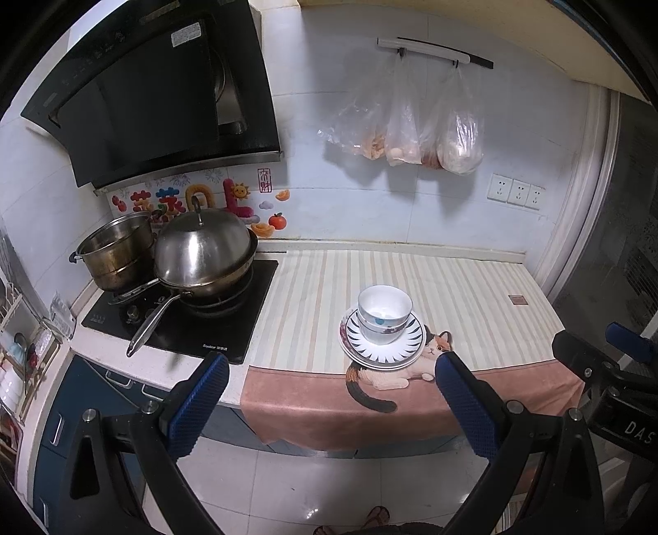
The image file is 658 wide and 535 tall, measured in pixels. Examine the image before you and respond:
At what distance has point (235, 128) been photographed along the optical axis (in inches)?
23.59

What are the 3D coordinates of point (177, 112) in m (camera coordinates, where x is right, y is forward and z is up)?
(-0.391, 0.452, 0.421)

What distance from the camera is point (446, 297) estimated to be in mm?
750

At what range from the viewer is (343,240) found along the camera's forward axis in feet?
3.086

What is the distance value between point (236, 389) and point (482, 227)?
0.970 m

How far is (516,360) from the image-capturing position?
55.2 cm

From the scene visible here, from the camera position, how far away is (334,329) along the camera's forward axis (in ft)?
2.207

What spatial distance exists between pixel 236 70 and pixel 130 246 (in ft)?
1.983

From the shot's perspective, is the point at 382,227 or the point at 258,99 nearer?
the point at 258,99

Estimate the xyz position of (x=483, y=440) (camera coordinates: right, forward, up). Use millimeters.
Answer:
(63, 73, -67)

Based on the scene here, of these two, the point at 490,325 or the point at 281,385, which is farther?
the point at 490,325

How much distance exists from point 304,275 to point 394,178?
44.1 centimetres

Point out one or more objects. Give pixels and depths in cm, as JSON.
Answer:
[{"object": "lidded steel wok", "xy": [204, 255], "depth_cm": 61.5}, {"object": "steel pot", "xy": [117, 253], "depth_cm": 58.9}, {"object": "range hood", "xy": [156, 95], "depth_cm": 41.1}, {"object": "cat-print cloth", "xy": [395, 395], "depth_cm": 52.1}, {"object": "black hob", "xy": [239, 329], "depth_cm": 66.7}]

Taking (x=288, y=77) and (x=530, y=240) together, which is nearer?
(x=288, y=77)

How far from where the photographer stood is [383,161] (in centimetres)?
72.5

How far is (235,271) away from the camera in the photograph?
0.656m

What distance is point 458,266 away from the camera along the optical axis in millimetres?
867

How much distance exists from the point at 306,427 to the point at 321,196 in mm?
706
